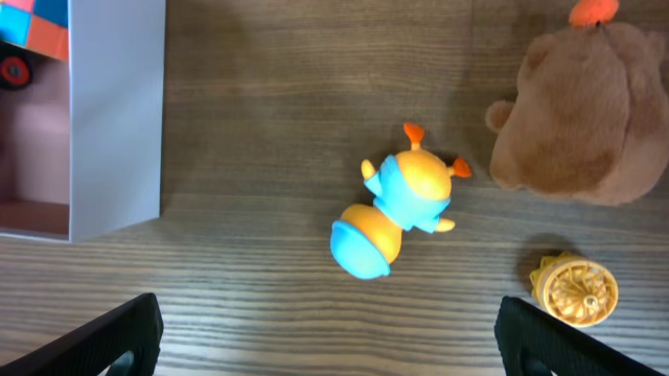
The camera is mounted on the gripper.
wrist-cam TCP alignment to the brown plush toy at column 581, row 150 = right 135 mm, up 13 mm
Euclidean distance to the blue-orange toy at column 410, row 184 from fingertips = 145 mm
gripper lateral delta to the small yellow ridged disc at column 575, row 285 = right 174 mm
